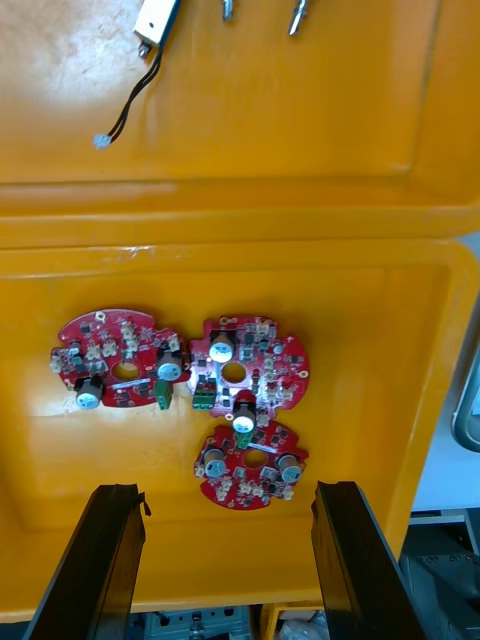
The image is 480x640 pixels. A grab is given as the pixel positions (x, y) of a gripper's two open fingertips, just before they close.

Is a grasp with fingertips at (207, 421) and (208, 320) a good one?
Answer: Yes

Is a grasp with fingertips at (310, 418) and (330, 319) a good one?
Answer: No

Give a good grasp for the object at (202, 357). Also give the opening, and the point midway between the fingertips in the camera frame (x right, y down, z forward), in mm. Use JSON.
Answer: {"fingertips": [[175, 310], [176, 411]], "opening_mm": 86, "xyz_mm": [-39, 39, 281]}

